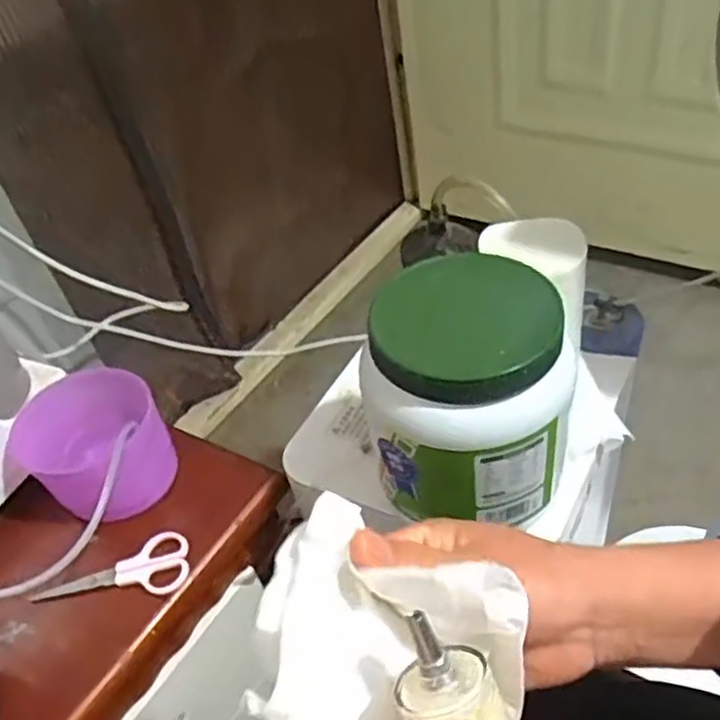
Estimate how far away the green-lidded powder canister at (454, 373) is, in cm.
48.0
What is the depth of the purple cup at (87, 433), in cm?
57.2
